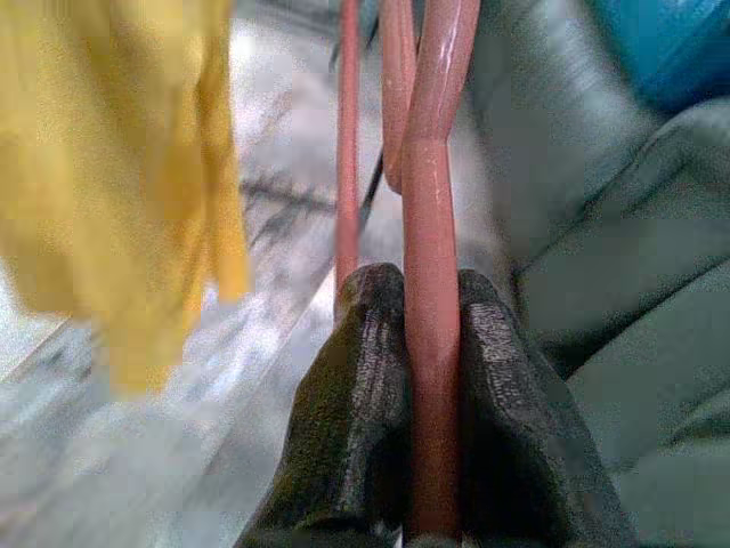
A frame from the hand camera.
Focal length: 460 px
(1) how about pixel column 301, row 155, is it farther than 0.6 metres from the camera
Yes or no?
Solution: Yes
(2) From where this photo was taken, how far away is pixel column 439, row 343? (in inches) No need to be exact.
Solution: 3 inches
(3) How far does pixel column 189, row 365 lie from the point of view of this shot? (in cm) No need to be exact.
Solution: 73 centimetres
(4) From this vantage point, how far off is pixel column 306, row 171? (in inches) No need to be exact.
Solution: 41 inches
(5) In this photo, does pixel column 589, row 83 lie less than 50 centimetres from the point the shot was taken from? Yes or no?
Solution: No
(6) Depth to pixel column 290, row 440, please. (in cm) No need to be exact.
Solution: 6 centimetres
